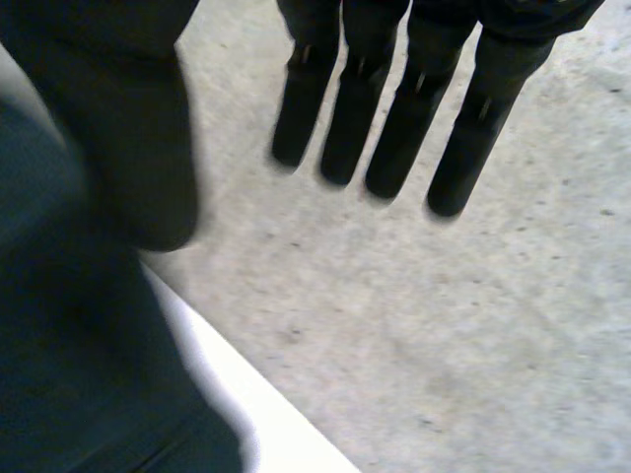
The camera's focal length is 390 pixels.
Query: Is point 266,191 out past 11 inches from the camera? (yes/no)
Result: Yes.
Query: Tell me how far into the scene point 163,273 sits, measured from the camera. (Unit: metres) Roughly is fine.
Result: About 0.58 metres.
